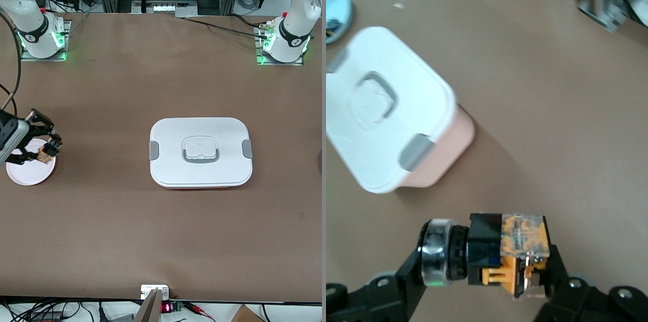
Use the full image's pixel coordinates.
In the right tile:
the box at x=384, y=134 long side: 34.1 centimeters
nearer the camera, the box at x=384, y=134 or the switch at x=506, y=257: the switch
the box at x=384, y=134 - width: 24.3 centimeters
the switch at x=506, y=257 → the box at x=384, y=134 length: 42.0 centimeters
